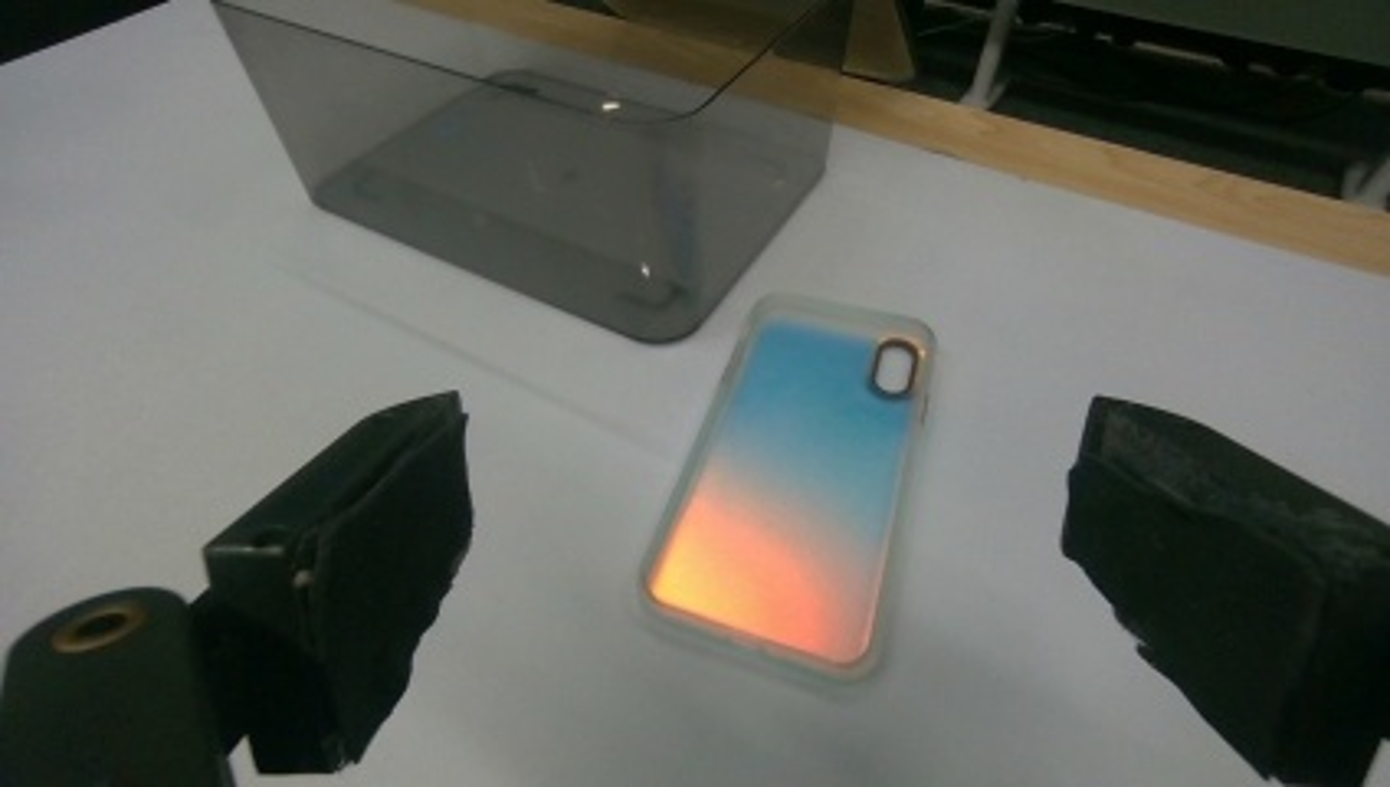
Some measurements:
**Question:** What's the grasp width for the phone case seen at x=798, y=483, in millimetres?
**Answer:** 74 millimetres.

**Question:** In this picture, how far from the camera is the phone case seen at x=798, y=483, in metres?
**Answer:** 0.248 metres.

